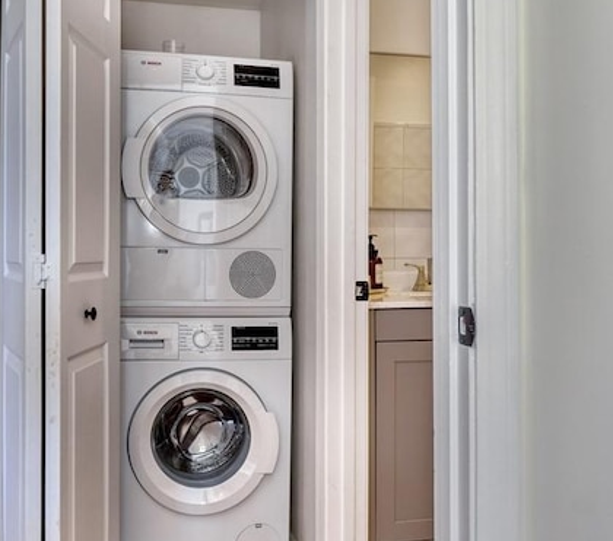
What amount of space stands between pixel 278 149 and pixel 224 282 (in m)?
0.51

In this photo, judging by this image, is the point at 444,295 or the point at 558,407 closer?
the point at 558,407

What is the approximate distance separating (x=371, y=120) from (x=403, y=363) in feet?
3.64

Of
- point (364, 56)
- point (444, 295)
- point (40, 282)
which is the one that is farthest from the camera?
point (364, 56)

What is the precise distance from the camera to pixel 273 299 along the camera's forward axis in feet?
7.09

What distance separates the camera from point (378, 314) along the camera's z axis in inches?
78.6

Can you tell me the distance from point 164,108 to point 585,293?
5.20 ft

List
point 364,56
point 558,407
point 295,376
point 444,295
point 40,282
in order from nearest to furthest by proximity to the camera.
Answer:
point 558,407, point 444,295, point 40,282, point 364,56, point 295,376

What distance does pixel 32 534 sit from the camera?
4.84 ft

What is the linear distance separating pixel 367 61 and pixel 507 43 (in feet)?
3.37

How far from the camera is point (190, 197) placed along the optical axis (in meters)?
2.09

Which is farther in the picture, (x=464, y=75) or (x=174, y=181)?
(x=174, y=181)

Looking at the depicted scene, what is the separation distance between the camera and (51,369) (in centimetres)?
147

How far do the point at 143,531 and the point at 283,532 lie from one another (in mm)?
481

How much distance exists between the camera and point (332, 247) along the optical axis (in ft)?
6.09

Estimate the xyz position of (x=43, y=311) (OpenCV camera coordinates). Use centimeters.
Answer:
(-65, 10, 145)

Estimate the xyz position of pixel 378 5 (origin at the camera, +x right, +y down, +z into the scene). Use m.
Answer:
(0.30, -1.13, 2.55)

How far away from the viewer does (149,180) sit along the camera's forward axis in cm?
202

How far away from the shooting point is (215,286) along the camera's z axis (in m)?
2.11

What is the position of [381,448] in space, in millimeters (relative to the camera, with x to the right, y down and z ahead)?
(238, 572, 2010)

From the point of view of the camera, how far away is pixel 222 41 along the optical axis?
9.17 ft

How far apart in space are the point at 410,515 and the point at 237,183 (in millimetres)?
1267

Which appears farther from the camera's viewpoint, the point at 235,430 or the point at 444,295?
the point at 235,430
